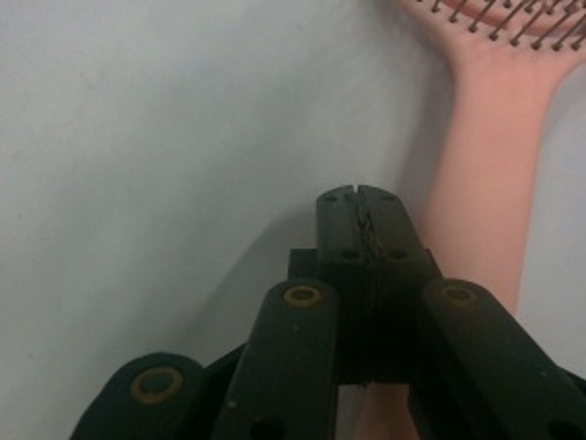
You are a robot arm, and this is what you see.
Compute the depth of pixel x=500, y=169 in camera coordinates. [millimeters]
Answer:
92 mm.
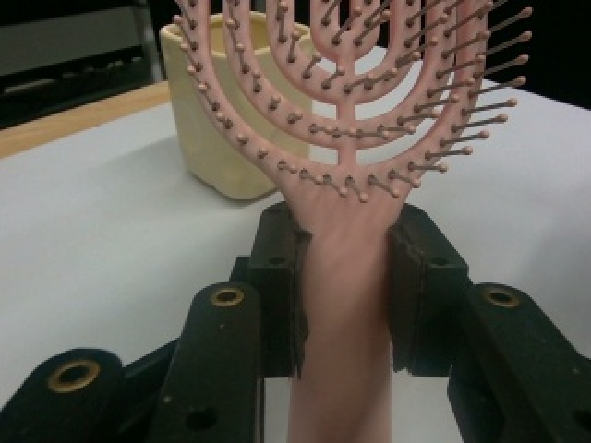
Compute the depth of pixel x=45, y=349 in camera coordinates. [millimeters]
Answer:
209 mm.
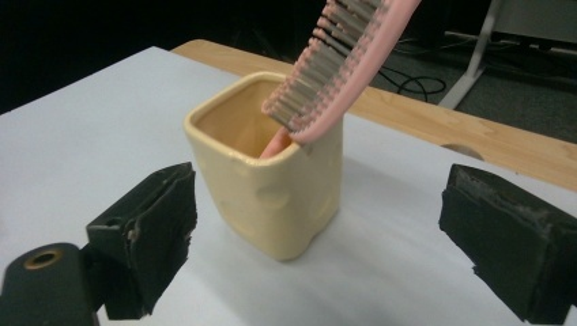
Compute the depth of pixel x=543, y=245 in camera coordinates. [millimeters]
Answer:
60 mm.
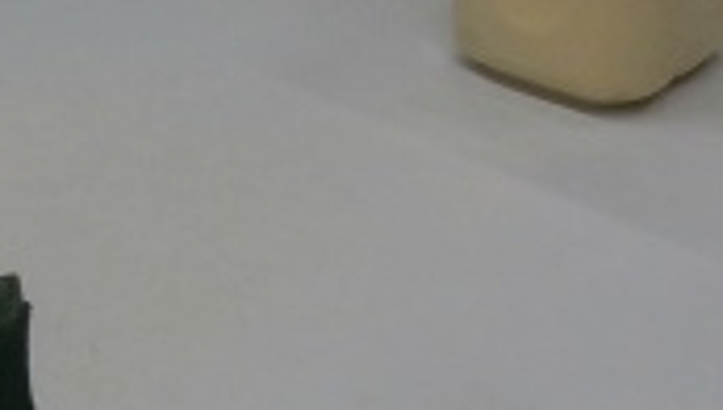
Compute the depth of pixel x=649, y=173 in camera coordinates. [millimeters]
Answer:
281 mm.
